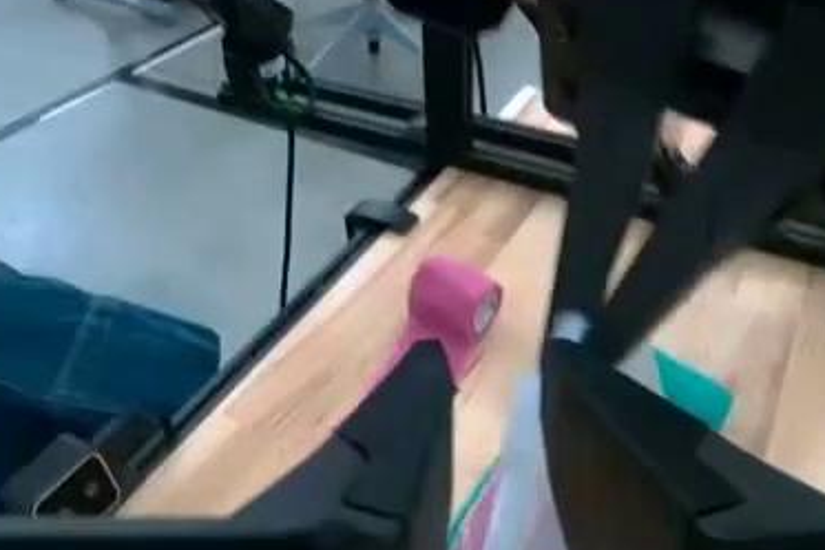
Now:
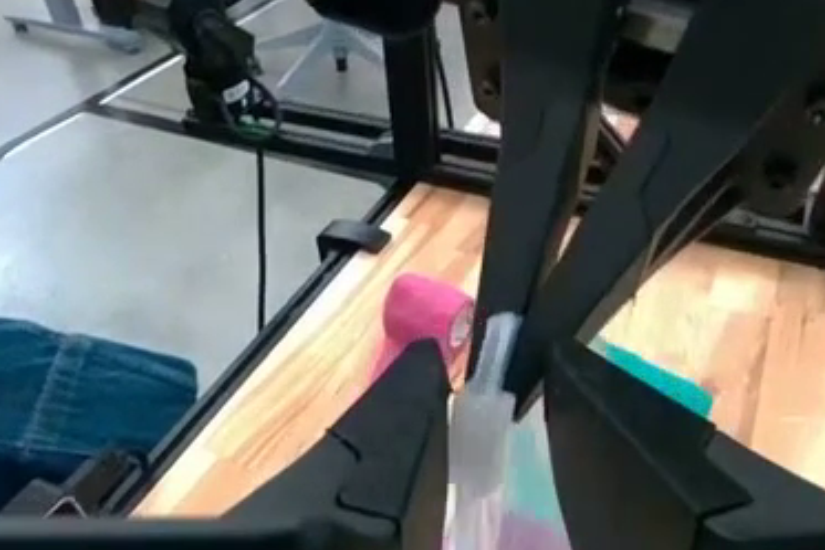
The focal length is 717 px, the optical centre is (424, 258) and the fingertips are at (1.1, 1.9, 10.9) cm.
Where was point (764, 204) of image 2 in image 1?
[810, 215]
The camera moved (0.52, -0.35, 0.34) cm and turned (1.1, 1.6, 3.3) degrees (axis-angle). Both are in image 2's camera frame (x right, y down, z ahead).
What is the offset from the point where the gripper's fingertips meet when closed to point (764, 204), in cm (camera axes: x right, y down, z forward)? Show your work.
In image 1: (810, 215)
Lens distortion: too large to triangulate
Depth ≈ 14.5 cm
Right of the camera = (x - centre x) * depth / focal length = (764 - 424) * 14.5 / 717 = 6.9 cm
Down from the camera = (y - centre y) * depth / focal length = (204 - 258) * 14.5 / 717 = -1.1 cm
From the fingertips = (right, down, depth) - fingertips = (6.9, -1.1, 14.5) - (1.1, 1.9, 10.9) = (5.8, -3.0, 3.6) cm
Is that point where the fingertips would close? no
